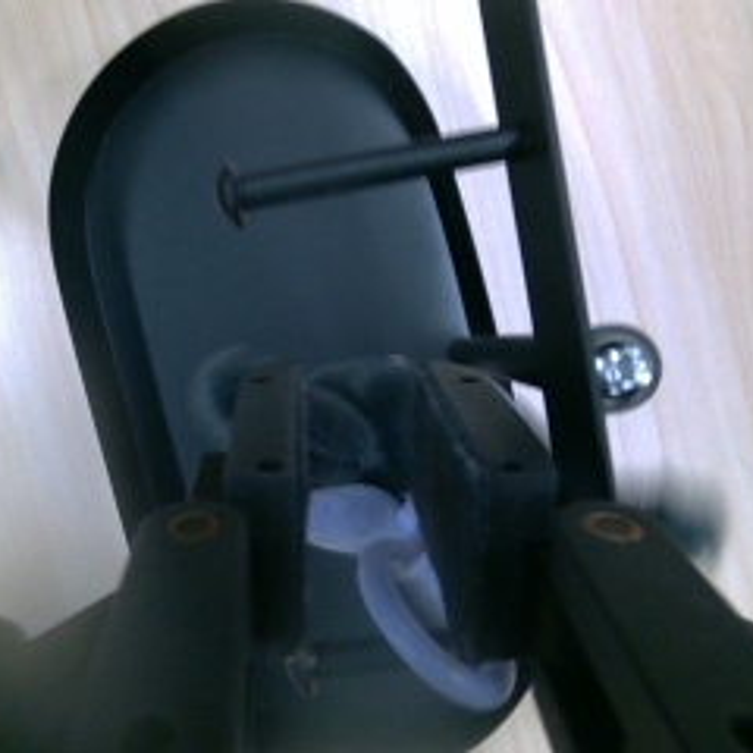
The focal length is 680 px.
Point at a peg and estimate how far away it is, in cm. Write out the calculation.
Location: (359, 167)
Edge pixels: (217, 197), (525, 152)
Size in pixels = sqrt((525 - 217)**2 + (197 - 152)**2) = 311 px
True size ~ 4.2 cm
Distance = focal length * true size / size in pixels = 680 * 4.2 / 311 = 9.2 cm
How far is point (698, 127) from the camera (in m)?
0.259
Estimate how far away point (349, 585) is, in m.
0.281
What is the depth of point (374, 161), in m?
0.095
